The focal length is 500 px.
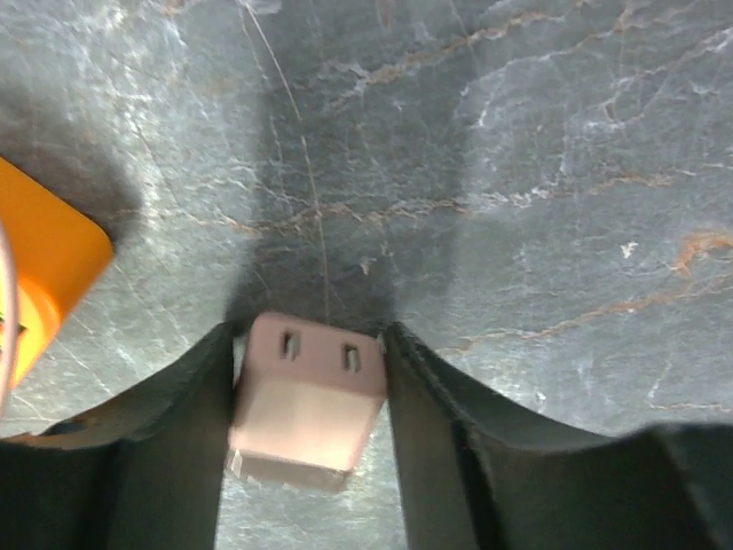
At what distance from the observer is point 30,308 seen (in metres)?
0.101

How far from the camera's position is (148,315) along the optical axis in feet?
0.470

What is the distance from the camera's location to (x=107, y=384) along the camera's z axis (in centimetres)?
15.7

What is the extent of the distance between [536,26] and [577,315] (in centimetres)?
8.4

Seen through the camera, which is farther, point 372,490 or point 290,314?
point 372,490

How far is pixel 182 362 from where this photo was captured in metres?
0.106

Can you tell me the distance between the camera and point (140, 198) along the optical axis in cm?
12.4

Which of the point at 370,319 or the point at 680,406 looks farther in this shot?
the point at 680,406

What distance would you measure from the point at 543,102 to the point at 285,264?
0.249 ft

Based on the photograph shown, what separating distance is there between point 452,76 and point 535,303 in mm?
71

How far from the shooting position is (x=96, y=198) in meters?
0.123

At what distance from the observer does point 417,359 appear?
112mm

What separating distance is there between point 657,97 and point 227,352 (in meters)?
0.119

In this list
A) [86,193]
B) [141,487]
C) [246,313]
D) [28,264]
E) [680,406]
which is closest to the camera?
[141,487]

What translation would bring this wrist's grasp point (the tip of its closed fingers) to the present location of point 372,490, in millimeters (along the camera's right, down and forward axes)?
(19, 68, 47)

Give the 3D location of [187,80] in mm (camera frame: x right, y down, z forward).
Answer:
(-41, -45, 110)

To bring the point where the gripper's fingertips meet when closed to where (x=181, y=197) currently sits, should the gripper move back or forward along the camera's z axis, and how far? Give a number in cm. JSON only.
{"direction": "back", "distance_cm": 2.4}

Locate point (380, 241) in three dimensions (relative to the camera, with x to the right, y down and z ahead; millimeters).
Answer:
(4, -9, 136)

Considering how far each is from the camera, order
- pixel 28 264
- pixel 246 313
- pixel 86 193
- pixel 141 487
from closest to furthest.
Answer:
pixel 141 487, pixel 28 264, pixel 86 193, pixel 246 313

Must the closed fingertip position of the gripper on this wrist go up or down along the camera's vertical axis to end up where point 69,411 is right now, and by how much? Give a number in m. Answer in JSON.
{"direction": "down", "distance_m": 0.031}

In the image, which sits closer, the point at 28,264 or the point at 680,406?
the point at 28,264

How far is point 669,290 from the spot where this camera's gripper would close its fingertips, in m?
0.105

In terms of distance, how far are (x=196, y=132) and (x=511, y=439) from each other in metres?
0.096

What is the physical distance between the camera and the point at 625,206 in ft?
0.449

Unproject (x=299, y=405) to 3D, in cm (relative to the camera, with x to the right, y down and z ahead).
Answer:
(-1.8, 3.4, 12.9)

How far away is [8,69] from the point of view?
0.105 metres

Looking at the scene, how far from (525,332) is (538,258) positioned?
27mm
